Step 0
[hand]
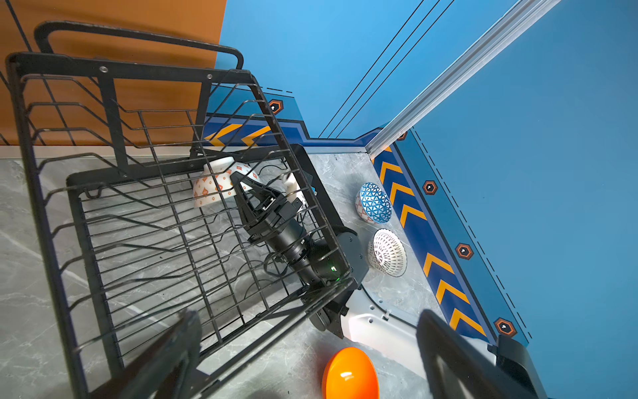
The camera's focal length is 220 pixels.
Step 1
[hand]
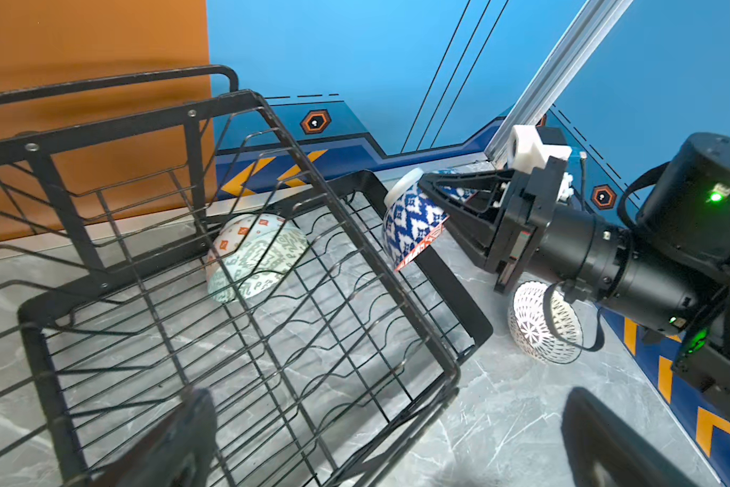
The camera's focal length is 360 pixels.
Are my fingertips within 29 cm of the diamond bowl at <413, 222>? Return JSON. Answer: {"value": true}
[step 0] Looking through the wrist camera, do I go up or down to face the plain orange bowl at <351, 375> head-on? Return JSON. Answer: {"value": "down"}
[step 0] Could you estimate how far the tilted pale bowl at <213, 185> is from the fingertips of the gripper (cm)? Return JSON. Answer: {"value_cm": 30.7}
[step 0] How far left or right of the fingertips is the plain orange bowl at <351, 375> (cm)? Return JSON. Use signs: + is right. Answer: {"right_cm": 7.7}
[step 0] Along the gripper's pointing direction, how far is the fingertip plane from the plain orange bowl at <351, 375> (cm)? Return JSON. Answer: {"value_cm": 16.8}
